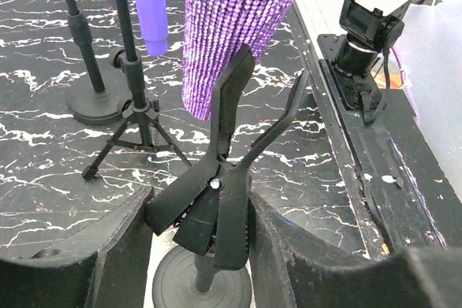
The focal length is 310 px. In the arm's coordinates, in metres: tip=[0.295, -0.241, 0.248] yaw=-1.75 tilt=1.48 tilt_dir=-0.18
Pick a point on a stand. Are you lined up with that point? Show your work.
Stand: pixel (203, 299)
Going straight down, the gripper lands at: (200, 196)
Error right in the image ≈ 0.007 m
Error up in the image ≈ -0.005 m
Image right, in the arm's axes = (cos(yaw), sin(yaw)) = (cos(-1.75), sin(-1.75)) = (-0.178, -0.984)
Image up, in the arm's axes = (-sin(yaw), cos(yaw)) = (0.984, -0.178)
Move = error right × image right + error up × image up = 0.007 × (-0.178, -0.984) + (-0.005) × (0.984, -0.178) = (-0.006, -0.006) m
Goal = tip + move = (0.295, -0.241) + (-0.006, -0.006) = (0.289, -0.247) m
Length of the move = √((-0.006)² + (-0.006)²) = 0.008 m
Lined up (within 0.02 m)? 0.008 < 0.02, so yes
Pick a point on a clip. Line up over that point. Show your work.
Clip: pixel (221, 149)
Going straight down, the gripper lands at: (200, 196)
Error right in the image ≈ 0.008 m
Error up in the image ≈ 0.003 m
Image right, in the arm's axes = (cos(yaw), sin(yaw)) = (cos(-1.75), sin(-1.75)) = (-0.178, -0.984)
Image up, in the arm's axes = (-sin(yaw), cos(yaw)) = (0.984, -0.178)
Move = error right × image right + error up × image up = 0.008 × (-0.178, -0.984) + 0.003 × (0.984, -0.178) = (0.002, -0.008) m
Goal = tip + move = (0.295, -0.241) + (0.002, -0.008) = (0.297, -0.249) m
Length of the move = √(0.002² + (-0.008)²) = 0.008 m
Lined up to begin with (within 0.02 m)? 0.008 < 0.02, so yes
